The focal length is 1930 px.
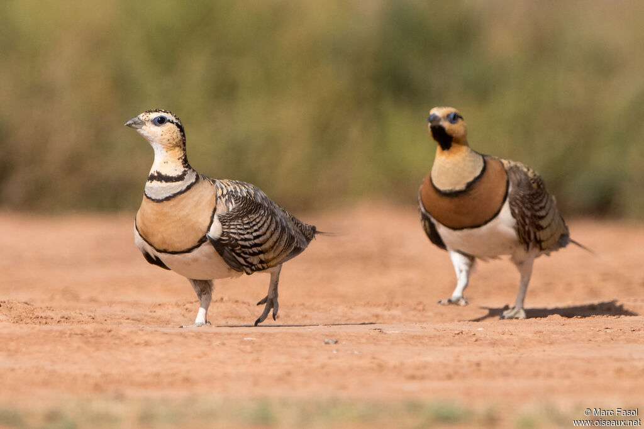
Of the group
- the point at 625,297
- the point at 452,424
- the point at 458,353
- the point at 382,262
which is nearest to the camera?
the point at 452,424

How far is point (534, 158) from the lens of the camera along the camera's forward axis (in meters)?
32.5

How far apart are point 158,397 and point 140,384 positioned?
718 mm

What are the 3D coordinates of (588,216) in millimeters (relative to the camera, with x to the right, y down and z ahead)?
(4665, 39, 33875)

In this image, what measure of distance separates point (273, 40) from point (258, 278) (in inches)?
376

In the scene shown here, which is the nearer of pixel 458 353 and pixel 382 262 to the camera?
pixel 458 353

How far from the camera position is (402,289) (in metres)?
21.0

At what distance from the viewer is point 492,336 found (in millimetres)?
12047

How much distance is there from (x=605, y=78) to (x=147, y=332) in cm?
2387

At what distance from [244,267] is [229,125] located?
17.6m

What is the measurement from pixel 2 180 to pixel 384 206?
6.67 metres

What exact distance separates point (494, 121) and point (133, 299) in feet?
50.0

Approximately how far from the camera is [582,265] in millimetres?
24359

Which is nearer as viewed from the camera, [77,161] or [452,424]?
[452,424]

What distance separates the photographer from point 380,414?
302 inches

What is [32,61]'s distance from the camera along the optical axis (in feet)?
96.1

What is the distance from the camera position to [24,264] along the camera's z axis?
22.9 metres

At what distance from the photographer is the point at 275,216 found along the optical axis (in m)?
13.5

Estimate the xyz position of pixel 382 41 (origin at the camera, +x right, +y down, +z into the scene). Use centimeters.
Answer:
(105, -298, 3334)

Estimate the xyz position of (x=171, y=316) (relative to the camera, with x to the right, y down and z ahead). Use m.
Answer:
(-1.18, 0.80, 15.20)

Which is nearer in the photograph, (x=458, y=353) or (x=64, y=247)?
(x=458, y=353)

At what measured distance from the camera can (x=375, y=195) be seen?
108 feet

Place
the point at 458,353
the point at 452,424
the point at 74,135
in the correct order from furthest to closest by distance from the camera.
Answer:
the point at 74,135 → the point at 458,353 → the point at 452,424
